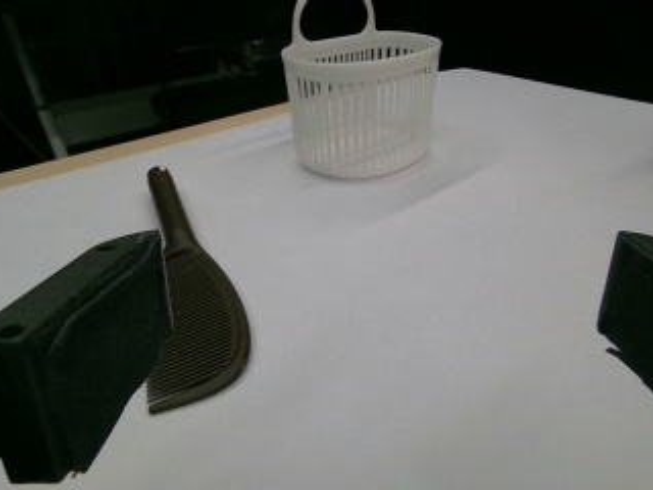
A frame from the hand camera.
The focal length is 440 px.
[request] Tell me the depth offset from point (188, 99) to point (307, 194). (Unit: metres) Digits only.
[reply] -1.029
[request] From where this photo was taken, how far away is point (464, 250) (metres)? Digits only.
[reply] 0.275
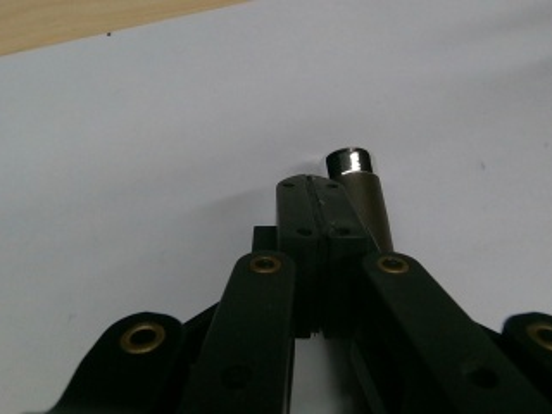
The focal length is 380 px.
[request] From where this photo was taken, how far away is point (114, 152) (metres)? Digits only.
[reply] 0.141
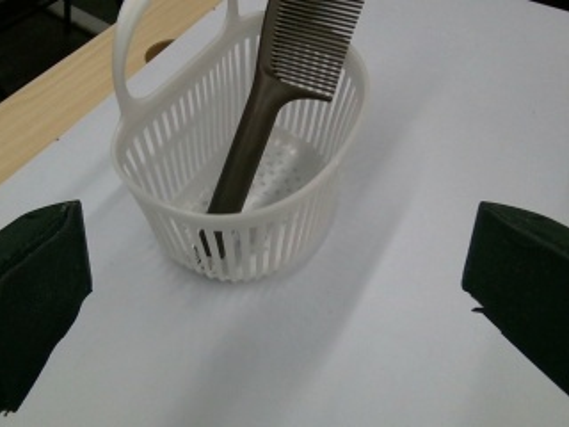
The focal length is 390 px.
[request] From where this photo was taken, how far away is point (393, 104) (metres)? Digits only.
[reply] 0.322
